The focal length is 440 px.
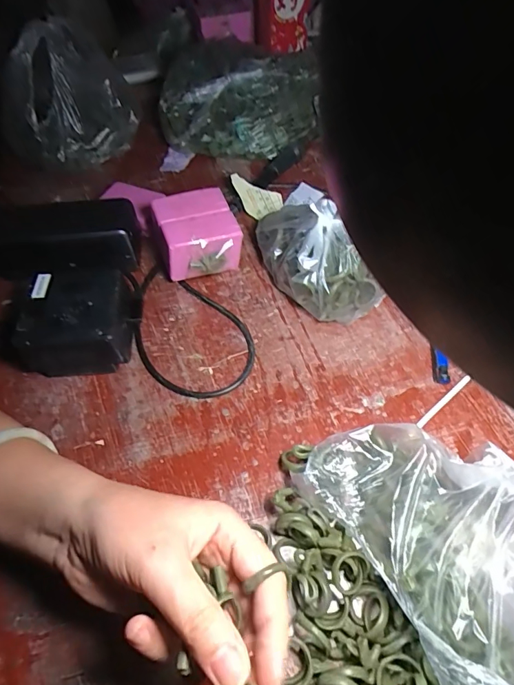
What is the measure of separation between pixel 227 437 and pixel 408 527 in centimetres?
14.4

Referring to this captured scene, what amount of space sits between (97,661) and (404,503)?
0.206 m

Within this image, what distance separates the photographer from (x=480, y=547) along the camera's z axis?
23.9 centimetres

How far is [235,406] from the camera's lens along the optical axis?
13.78 inches

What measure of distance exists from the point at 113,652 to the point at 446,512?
215 millimetres

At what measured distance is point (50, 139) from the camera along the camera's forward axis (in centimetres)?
47.2

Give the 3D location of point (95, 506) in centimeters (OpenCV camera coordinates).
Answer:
(-8.3, 8.4, 22.4)

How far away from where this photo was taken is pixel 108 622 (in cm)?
27.1

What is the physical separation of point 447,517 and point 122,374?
263 millimetres

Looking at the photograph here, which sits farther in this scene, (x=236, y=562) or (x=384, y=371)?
(x=384, y=371)

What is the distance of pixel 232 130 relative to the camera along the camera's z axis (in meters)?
0.490

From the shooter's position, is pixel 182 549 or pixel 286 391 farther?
pixel 286 391

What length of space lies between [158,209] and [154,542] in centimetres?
28.3

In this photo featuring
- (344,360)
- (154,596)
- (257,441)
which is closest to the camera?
(154,596)

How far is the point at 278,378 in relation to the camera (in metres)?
0.363

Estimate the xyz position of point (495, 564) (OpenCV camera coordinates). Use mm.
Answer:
(128, 119, 235)

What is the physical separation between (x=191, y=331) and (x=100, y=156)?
0.274 m

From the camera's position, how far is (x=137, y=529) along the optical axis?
0.694 feet

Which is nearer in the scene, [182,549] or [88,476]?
[182,549]

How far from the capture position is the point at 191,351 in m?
0.381

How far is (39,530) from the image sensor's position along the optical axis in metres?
0.243

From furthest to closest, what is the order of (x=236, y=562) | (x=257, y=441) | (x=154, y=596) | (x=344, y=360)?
1. (x=344, y=360)
2. (x=257, y=441)
3. (x=236, y=562)
4. (x=154, y=596)

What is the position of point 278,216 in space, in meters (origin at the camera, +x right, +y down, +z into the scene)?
(0.019, -0.117, 0.406)
